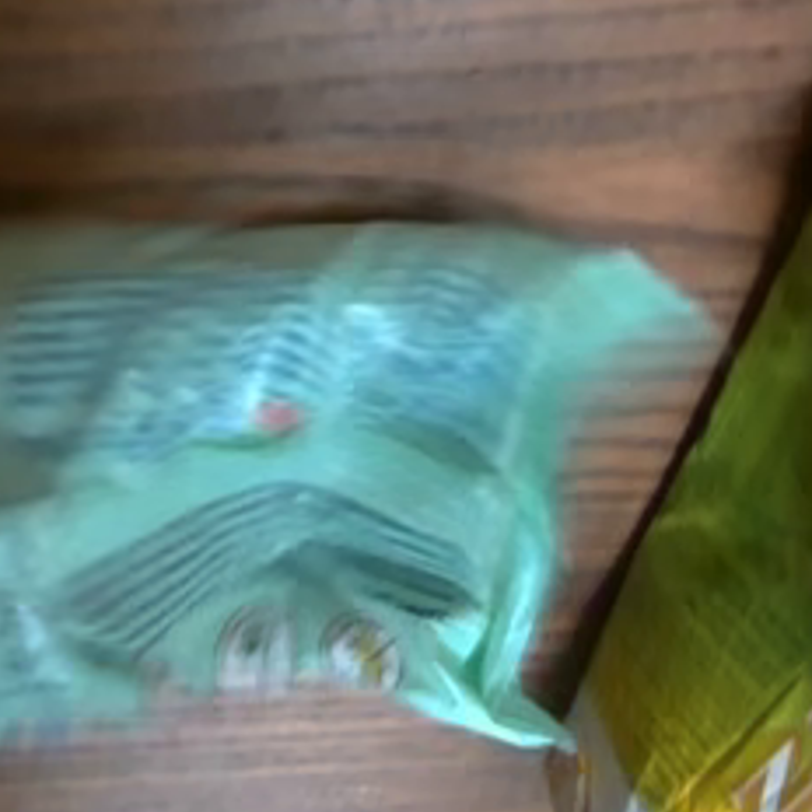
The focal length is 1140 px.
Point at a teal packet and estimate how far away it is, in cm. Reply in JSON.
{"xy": [187, 442], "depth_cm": 13.7}
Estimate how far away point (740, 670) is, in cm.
16.6
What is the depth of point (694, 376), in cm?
18.5
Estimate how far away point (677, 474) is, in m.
0.191
